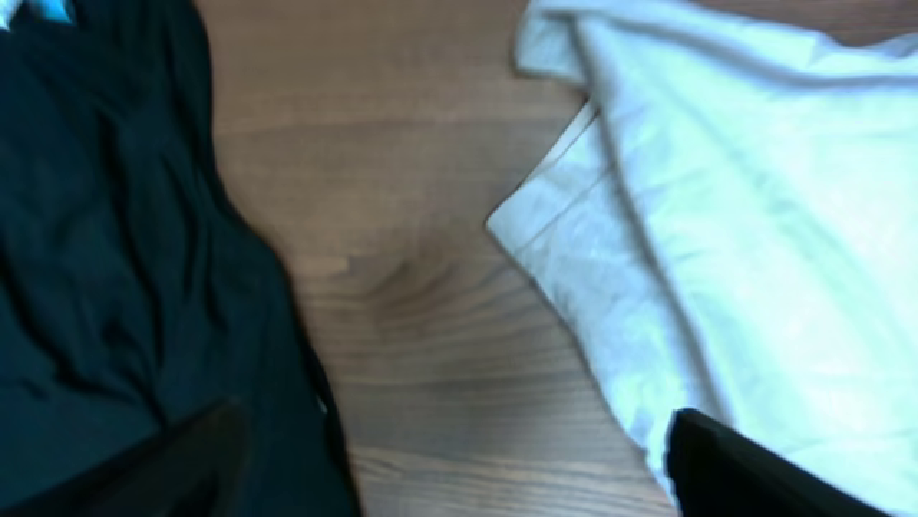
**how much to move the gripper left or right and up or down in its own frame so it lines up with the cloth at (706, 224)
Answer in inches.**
5.7 inches right, 1.2 inches down.

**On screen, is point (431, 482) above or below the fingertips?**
Below.

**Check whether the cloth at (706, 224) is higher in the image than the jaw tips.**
Yes.

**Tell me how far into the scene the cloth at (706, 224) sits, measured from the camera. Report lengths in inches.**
10.8 inches.

